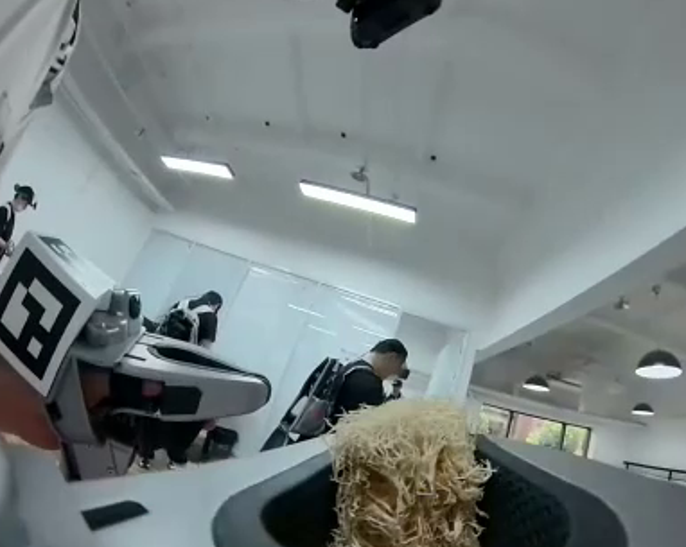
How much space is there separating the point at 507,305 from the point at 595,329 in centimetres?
319.1

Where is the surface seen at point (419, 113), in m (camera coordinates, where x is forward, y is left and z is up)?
(2.491, -0.677, 1.619)

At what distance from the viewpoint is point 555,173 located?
208.1 cm

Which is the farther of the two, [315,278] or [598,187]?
[315,278]

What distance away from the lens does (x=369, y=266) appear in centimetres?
372.0

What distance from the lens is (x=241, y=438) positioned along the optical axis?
10.039 feet

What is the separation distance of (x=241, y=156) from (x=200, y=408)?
14.995 feet

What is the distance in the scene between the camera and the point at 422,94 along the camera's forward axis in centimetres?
230.7

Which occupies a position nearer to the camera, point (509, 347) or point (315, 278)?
point (509, 347)

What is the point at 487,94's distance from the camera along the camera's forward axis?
77.60 inches

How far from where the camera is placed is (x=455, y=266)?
3478 mm

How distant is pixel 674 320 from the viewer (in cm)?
221.5

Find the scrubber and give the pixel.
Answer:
(408, 503)

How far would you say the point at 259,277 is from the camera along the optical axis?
12.901 feet

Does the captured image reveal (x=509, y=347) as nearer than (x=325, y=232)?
Yes

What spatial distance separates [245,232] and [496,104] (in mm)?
3671

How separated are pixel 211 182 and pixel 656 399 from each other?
1029.6 cm

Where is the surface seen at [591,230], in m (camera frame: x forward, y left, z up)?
(1.250, -1.521, 0.328)
